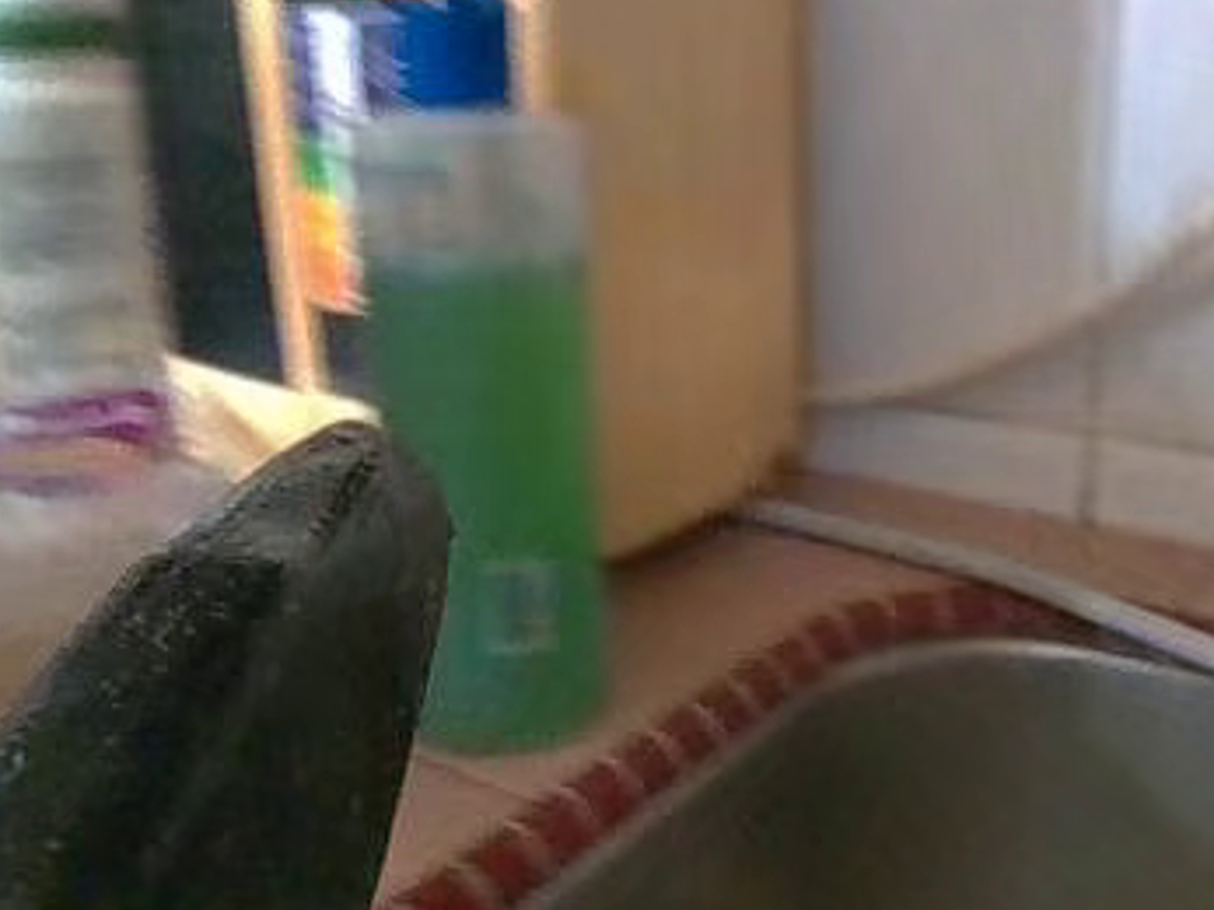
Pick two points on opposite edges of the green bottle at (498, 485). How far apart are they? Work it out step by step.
Physical size ≈ 16.6 cm
Edges: (460, 114), (526, 747)
Size in pixels = √((526 − 460)² + (747 − 114)²) = 636 px
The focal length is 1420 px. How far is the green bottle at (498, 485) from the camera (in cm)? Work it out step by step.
Depth = focal length × physical size ÷ size in pixels = 1420 × 16.6 ÷ 636 = 37.1 cm
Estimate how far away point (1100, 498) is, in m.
0.534
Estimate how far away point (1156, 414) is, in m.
0.515
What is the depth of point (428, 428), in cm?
35.6
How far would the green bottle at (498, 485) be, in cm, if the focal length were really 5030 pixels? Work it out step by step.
Depth = focal length × physical size ÷ size in pixels = 5030 × 16.6 ÷ 636 = 131.3 cm
